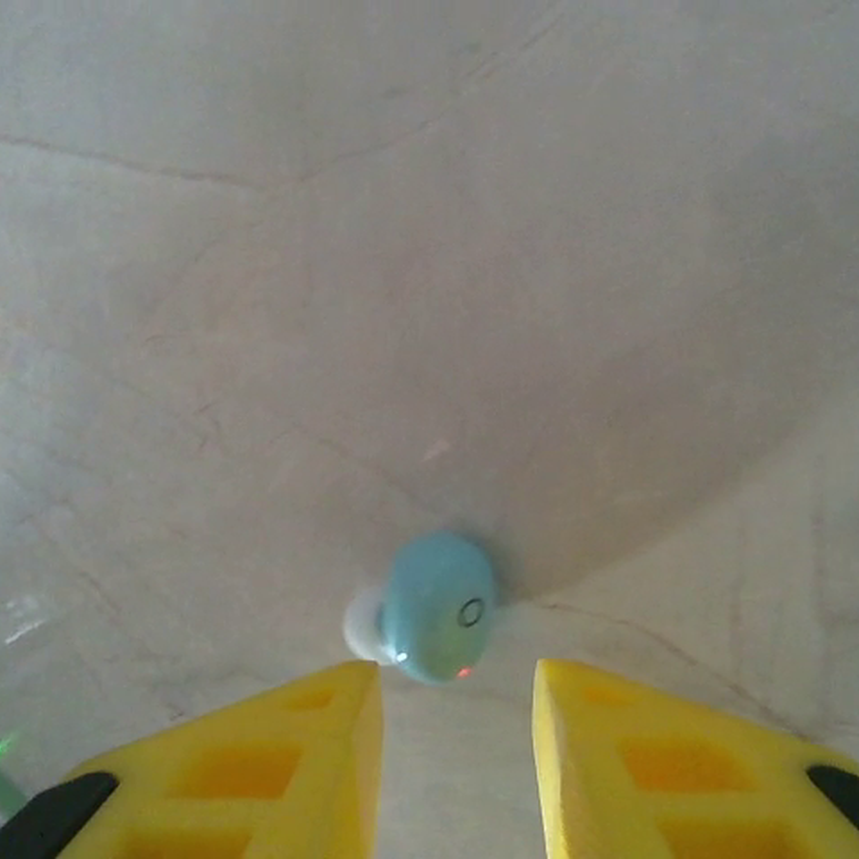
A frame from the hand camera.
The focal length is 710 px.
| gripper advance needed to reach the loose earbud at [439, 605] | 10 millimeters |
